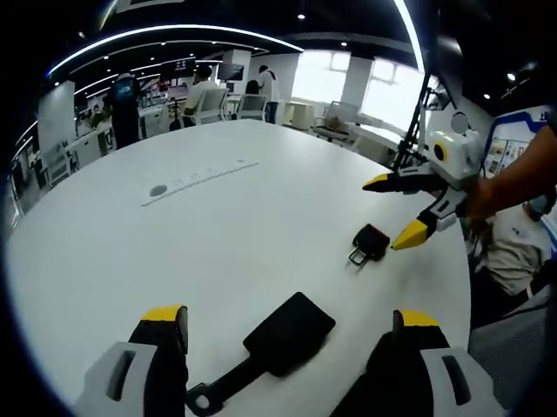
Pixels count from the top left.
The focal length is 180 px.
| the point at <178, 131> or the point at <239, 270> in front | the point at <239, 270> |
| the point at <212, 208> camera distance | 287 millimetres |
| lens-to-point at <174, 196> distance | 296 millimetres |
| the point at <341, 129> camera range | 2379 millimetres |
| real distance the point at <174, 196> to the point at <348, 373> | 374 millimetres |
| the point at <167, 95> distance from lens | 2022 millimetres |
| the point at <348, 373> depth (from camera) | 130 millimetres |
